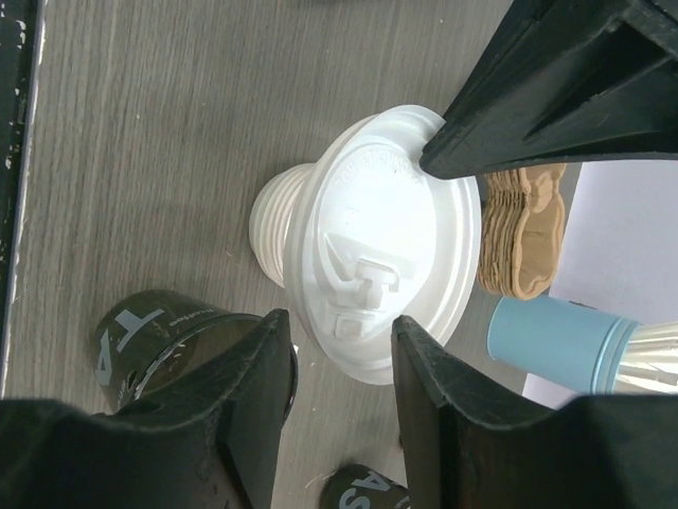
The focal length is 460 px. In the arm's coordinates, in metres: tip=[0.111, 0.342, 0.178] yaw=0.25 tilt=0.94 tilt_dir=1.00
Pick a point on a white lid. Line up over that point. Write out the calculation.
White lid: at (382, 239)
Going straight down, the gripper lands at: (339, 315)
Gap right in the image ≈ 0.027 m
Gap up in the image ≈ 0.020 m
Image right, in the arm's axes = (cos(yaw), sin(yaw)) = (cos(0.25), sin(0.25)) = (0.969, 0.247)
Image up, in the arm's axes = (-sin(yaw), cos(yaw)) = (-0.247, 0.969)
Move = gap right · image right + gap up · image up = 0.027 · (0.969, 0.247) + 0.020 · (-0.247, 0.969) = (0.021, 0.026) m
Goal = tip + move = (0.111, 0.342) + (0.021, 0.026) = (0.132, 0.368) m
Length of the move = √(0.021² + 0.026²) = 0.033 m
Already lined up (within 0.02 m)? 0.033 ≥ 0.02, so no
